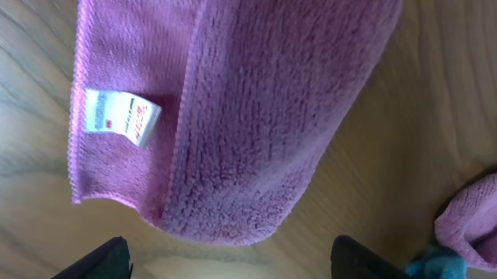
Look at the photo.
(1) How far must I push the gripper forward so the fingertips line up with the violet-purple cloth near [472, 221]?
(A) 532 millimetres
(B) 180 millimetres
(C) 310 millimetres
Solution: B
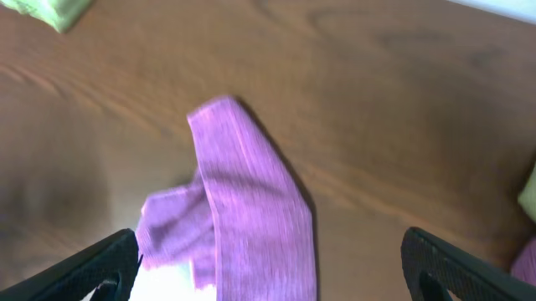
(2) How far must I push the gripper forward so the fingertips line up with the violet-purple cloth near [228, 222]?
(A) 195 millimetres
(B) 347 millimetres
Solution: A
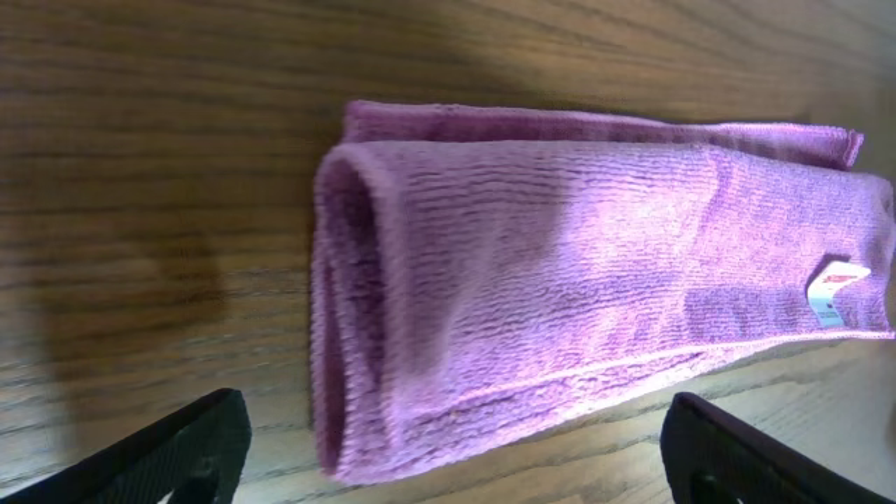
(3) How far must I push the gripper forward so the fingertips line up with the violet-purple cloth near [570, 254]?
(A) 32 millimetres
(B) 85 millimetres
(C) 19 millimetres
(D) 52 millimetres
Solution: D
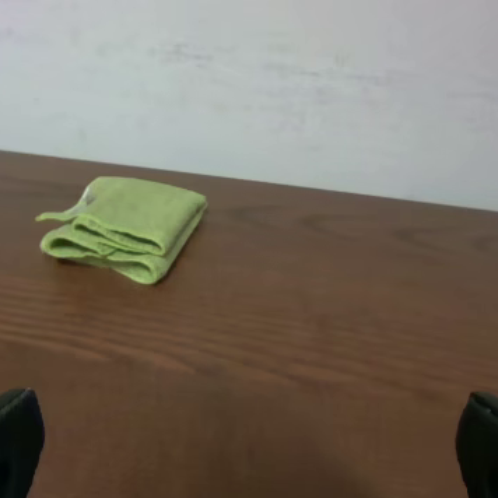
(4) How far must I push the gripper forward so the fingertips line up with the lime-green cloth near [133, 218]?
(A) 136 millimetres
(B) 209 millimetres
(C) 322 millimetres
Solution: C
